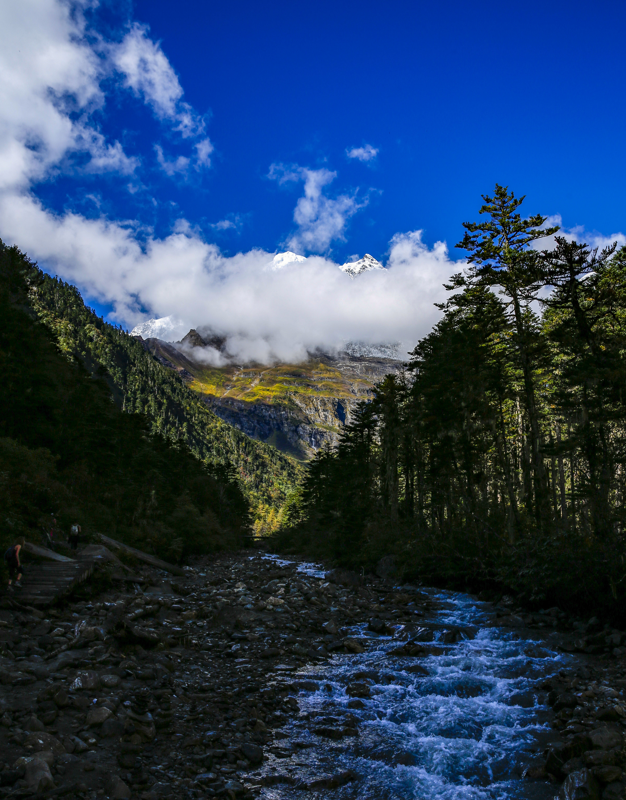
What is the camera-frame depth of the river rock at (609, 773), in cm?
584.0
